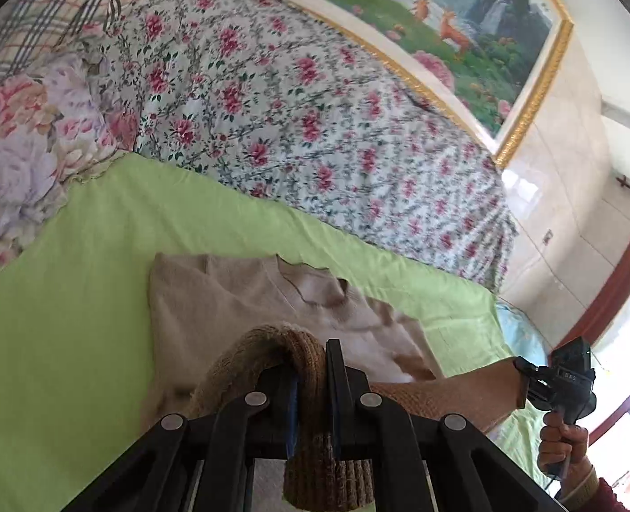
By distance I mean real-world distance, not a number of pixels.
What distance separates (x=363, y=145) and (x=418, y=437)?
0.567 meters

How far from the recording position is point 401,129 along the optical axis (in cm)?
55.8

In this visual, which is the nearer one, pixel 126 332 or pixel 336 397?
pixel 336 397

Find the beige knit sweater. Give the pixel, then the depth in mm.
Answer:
(239, 301), 349 mm

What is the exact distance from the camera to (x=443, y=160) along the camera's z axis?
2.117 ft

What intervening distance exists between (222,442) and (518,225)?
154.0cm

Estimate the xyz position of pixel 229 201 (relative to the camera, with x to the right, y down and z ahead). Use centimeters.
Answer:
(-15.7, -10.2, 48.3)

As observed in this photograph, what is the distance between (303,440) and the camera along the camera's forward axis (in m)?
0.082

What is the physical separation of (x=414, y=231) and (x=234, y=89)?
56.3cm

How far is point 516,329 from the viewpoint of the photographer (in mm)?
1365

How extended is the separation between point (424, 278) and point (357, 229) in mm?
248

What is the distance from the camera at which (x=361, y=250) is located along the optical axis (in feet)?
2.034

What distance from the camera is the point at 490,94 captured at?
2.353ft

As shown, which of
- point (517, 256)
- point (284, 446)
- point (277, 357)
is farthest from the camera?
point (517, 256)

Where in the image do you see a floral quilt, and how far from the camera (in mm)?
(300,109), 491 mm

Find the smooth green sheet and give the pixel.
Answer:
(73, 288)

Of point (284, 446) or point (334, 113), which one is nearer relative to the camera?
point (284, 446)

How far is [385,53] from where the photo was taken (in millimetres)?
597

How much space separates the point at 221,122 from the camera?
1.518ft

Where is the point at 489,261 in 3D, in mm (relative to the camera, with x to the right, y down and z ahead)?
(671, 11, 896)
